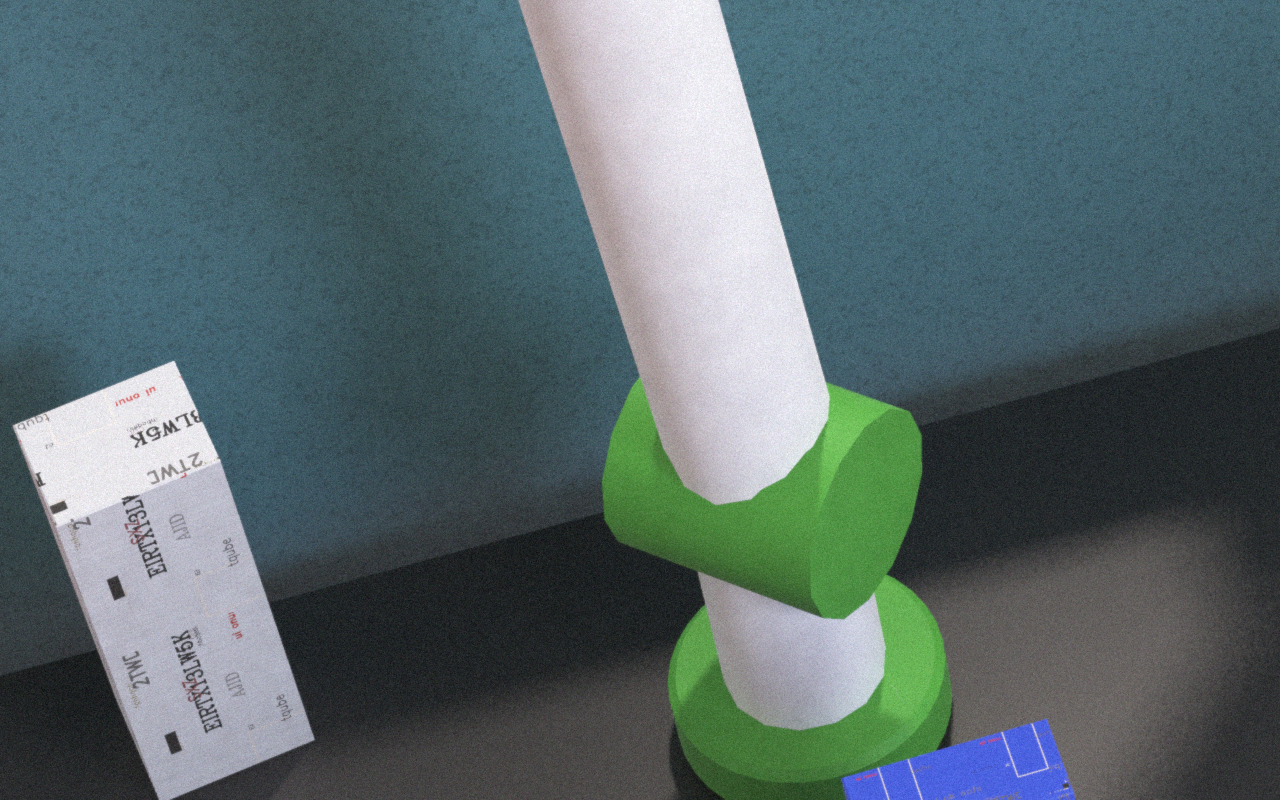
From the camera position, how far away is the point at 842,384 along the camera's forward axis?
2.62 metres

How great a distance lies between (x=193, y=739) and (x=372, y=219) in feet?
0.81

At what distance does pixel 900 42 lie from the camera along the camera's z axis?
2466 mm

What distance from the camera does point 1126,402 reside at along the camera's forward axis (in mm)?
2569

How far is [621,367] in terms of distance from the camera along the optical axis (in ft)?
8.47

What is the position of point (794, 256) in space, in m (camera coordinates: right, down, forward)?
(0.071, -0.066, 2.553)

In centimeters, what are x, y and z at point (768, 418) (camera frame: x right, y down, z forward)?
(5.2, 0.8, 227.1)

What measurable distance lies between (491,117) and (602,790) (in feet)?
0.99

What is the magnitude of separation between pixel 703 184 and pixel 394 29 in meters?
0.28

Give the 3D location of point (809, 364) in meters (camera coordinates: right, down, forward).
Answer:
(0.069, -0.015, 2.279)

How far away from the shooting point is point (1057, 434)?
2563 mm

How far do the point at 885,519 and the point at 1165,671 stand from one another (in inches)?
7.25

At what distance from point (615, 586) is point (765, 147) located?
0.22m

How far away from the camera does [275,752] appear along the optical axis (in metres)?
2.51

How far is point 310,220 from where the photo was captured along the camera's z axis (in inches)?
97.20

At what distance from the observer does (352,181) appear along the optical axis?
2.46 metres

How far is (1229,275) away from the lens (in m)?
2.63

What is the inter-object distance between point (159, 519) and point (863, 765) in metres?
0.32
